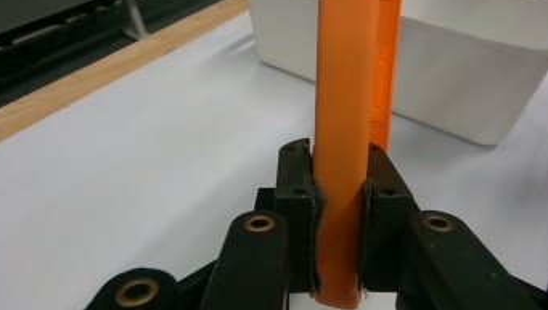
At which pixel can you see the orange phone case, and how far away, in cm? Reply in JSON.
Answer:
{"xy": [349, 126], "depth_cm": 8.0}

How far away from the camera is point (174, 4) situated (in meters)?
2.091

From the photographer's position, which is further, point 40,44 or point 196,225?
point 40,44

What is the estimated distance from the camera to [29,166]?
1.026 feet

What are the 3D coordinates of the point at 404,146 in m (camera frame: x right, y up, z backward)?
(0.111, 0.007, -0.291)

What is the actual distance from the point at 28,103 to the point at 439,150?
1.454 feet

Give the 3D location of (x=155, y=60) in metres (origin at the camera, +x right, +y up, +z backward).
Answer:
(-0.140, 0.112, -0.423)

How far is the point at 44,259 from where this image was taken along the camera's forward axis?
0.806 ft

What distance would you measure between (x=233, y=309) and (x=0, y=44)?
2211 millimetres

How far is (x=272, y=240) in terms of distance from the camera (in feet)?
0.224

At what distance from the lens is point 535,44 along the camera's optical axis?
27.7 centimetres

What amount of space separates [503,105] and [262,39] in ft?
0.765

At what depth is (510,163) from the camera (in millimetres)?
268

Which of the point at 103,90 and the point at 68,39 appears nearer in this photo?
the point at 103,90

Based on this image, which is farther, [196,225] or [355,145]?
[196,225]

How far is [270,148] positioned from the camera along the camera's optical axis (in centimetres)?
30.2

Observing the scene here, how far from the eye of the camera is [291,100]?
348mm

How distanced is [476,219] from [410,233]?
20.2 cm

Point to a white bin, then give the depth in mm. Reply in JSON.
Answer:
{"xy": [470, 68], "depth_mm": 243}
